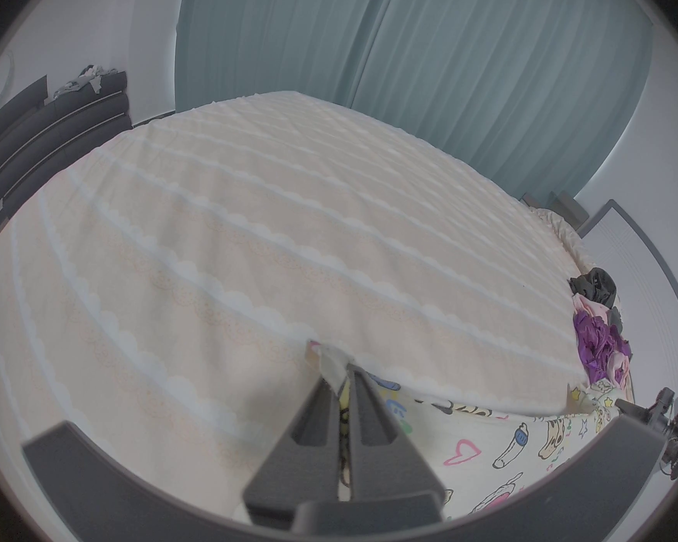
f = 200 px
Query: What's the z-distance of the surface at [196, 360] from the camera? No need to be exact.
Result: Approx. 114 millimetres
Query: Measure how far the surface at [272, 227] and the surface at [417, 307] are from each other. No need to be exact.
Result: Approx. 172 millimetres
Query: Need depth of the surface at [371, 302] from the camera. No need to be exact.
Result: Approx. 184 millimetres
